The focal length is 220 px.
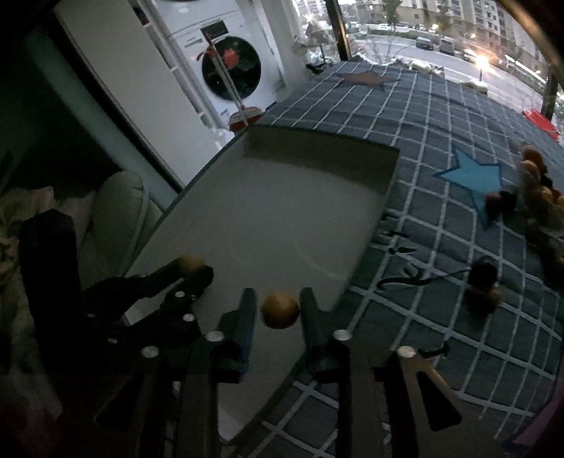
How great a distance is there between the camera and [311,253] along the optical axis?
0.186 metres

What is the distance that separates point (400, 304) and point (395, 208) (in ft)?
0.298

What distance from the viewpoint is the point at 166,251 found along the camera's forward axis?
23.8 cm

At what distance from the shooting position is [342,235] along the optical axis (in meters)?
0.185

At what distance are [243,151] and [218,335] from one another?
263mm

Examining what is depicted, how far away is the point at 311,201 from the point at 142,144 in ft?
2.748

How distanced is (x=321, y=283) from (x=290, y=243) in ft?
0.155

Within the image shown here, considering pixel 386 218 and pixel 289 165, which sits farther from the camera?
pixel 289 165

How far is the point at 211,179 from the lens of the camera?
0.261 meters

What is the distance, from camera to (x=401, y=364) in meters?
0.055

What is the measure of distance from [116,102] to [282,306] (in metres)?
0.900

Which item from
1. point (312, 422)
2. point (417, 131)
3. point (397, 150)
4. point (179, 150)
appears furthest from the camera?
point (179, 150)

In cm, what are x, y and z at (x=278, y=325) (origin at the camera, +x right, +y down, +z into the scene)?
(0.1, 4.4, 10.5)

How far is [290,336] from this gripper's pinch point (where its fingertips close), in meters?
0.047

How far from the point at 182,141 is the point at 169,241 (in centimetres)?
78.7

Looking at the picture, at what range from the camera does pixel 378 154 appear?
0.625ft

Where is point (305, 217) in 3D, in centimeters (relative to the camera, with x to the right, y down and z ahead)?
(2.8, -2.1, 20.7)

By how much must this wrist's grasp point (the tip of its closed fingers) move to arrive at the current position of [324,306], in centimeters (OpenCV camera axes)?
(3.6, 1.5, 3.0)

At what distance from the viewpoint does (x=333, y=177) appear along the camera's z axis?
0.222m

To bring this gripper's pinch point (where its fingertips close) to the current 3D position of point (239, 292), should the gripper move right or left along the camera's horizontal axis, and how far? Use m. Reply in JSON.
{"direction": "left", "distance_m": 0.034}

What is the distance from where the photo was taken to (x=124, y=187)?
0.529 m

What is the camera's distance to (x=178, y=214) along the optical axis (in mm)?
240

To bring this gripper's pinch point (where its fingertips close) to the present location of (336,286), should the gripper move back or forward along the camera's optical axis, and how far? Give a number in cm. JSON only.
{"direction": "forward", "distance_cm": 3.6}

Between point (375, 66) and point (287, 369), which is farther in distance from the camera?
point (375, 66)

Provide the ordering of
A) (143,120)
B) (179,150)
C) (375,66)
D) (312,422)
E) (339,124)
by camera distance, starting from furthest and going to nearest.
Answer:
1. (179,150)
2. (143,120)
3. (375,66)
4. (339,124)
5. (312,422)

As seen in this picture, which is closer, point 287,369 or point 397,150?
point 287,369

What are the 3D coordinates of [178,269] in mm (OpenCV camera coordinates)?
(-90, 27, 185)
